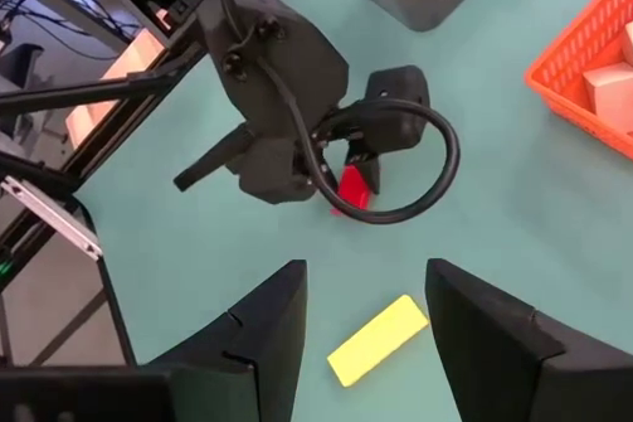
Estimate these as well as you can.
how far left-right is the pale pinkish-tan block @ x=614, y=87 relative to the hand
Report lengths in mm.

Close to 190 millimetres right.

Report fingertip-to-red bar block @ x=355, y=190 range. Report lengths in mm.

I'd put it at 280 millimetres.

Should the gripper go up or down in the onboard camera view so it's aimed squarely at the pale pinkish-tan block @ x=614, y=87?

Shift up, then it points at the pale pinkish-tan block @ x=614, y=87.

